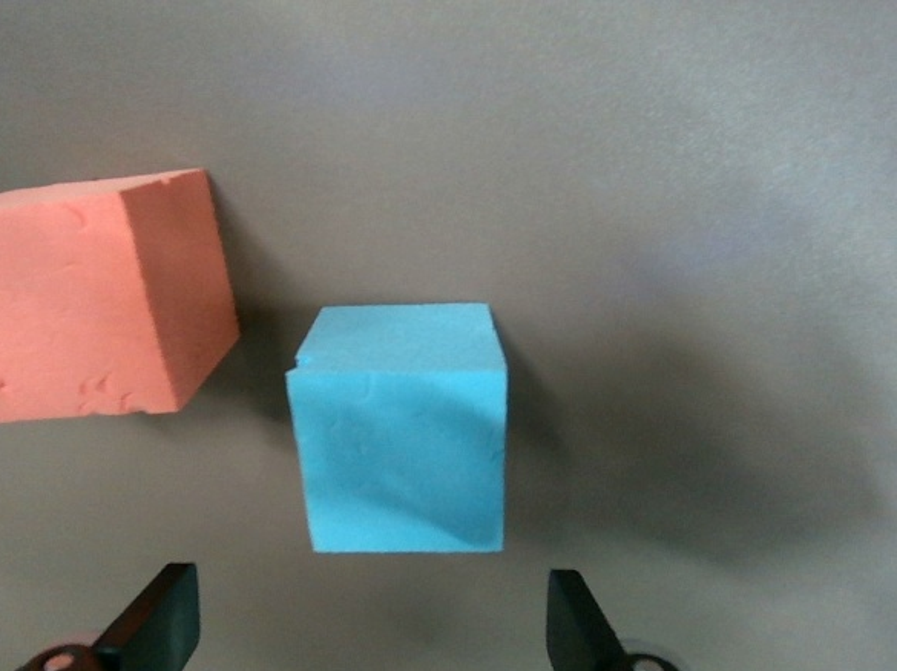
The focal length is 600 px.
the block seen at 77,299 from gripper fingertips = 111 mm.
